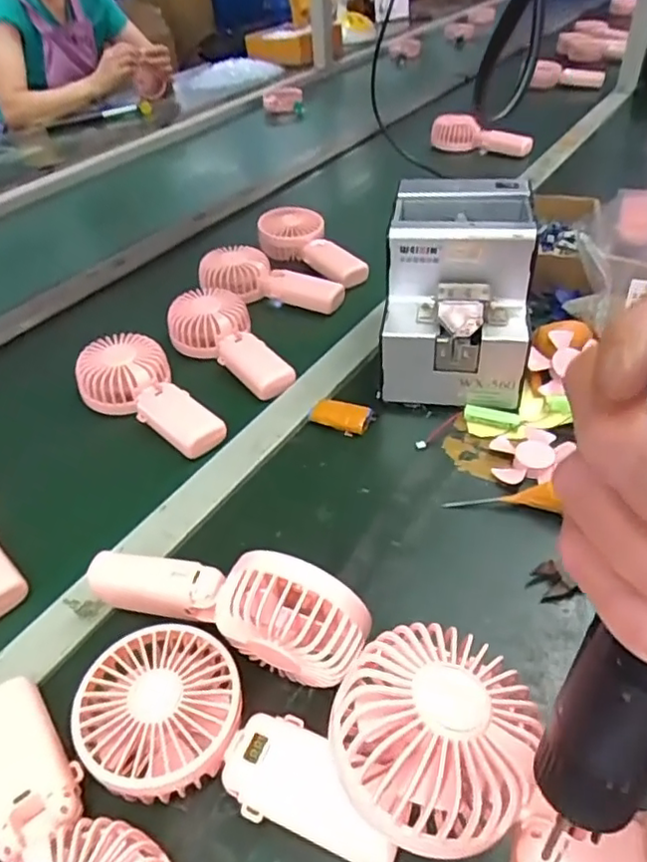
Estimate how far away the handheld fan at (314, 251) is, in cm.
81.4
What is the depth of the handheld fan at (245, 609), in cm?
38.2
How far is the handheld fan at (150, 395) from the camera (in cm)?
60.0
